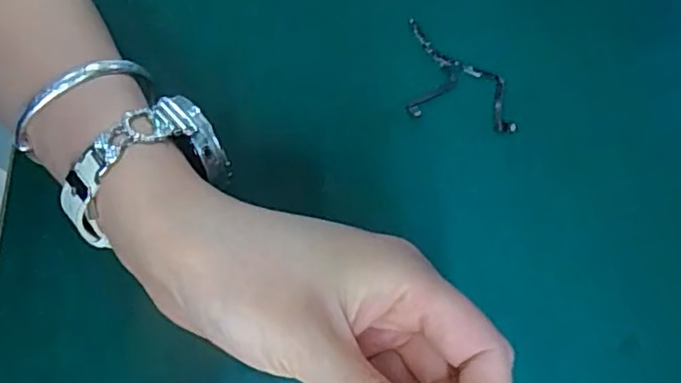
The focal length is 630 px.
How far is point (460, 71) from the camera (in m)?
0.321
